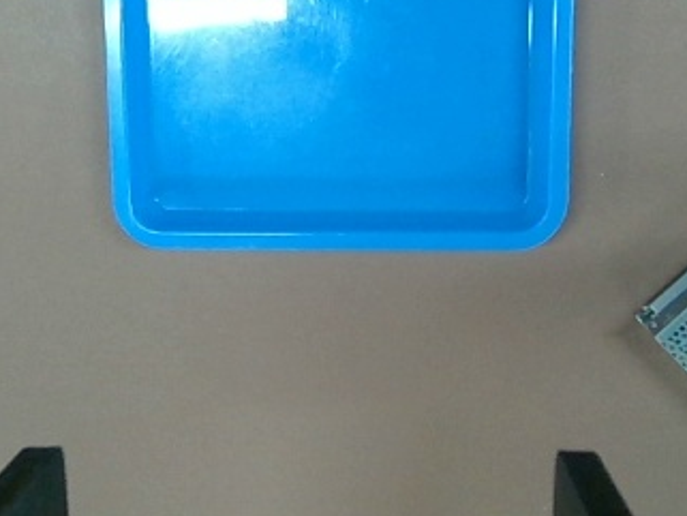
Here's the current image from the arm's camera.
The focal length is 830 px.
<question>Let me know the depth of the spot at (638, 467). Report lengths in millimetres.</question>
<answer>673 millimetres</answer>
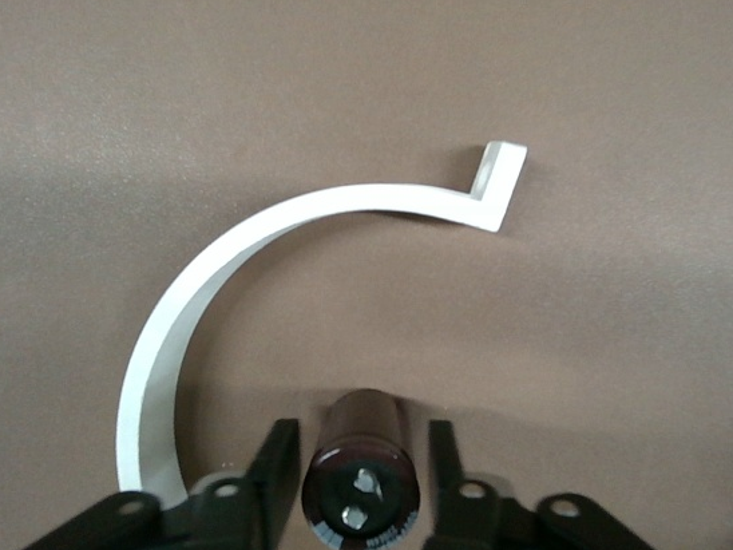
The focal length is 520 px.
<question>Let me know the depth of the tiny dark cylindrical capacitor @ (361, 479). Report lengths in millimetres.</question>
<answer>126 millimetres</answer>
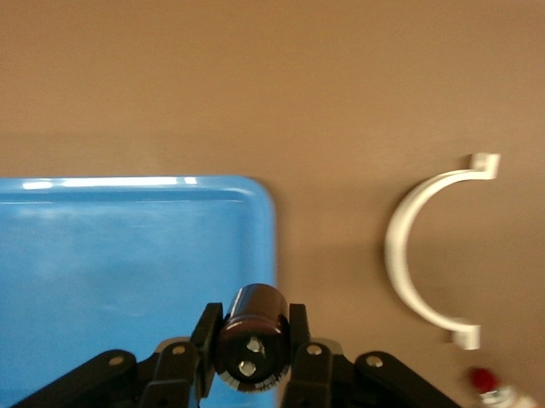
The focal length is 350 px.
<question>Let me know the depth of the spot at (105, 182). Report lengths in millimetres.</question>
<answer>309 millimetres</answer>
